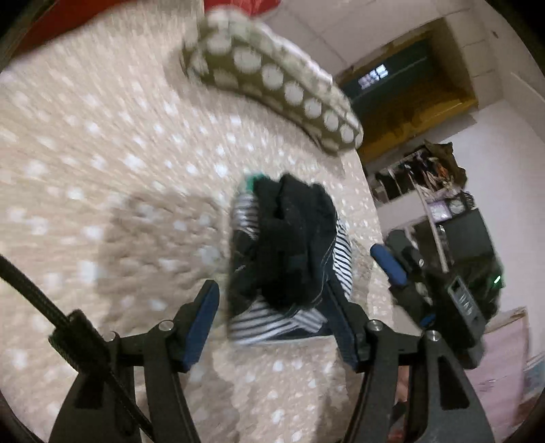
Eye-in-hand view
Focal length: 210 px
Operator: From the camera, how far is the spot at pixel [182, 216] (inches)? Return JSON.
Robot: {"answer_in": 6}
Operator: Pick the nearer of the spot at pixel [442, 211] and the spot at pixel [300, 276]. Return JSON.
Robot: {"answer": "spot at pixel [300, 276]"}
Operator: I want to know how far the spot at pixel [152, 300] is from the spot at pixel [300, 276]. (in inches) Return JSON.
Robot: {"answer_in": 4}
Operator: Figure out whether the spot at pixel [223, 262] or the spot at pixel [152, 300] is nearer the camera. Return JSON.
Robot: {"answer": "spot at pixel [152, 300]"}
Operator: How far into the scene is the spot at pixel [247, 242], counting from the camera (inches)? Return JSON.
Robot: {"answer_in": 6}
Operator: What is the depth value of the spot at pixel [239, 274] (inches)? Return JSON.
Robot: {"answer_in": 6}
